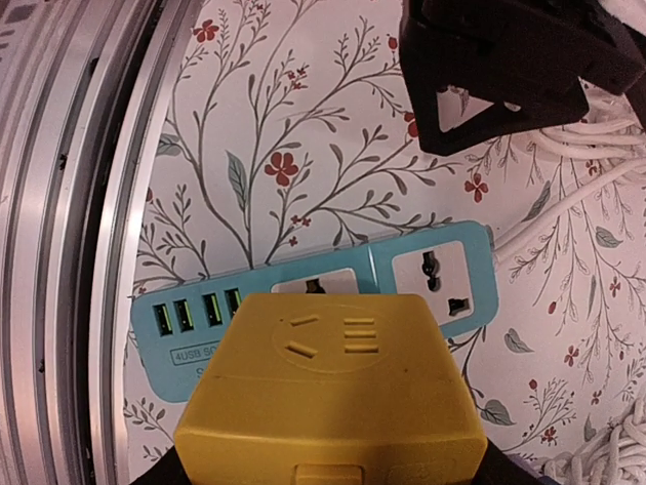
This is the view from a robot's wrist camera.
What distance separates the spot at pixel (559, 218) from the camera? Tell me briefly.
The distance between the lens and the spot at pixel (559, 218) is 7.2 inches.
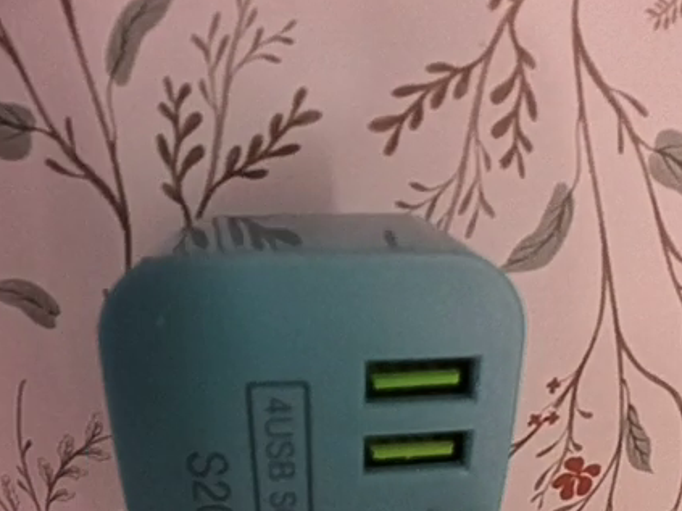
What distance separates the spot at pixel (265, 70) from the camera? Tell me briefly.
The distance between the lens and the spot at pixel (265, 70) is 4.5 inches.
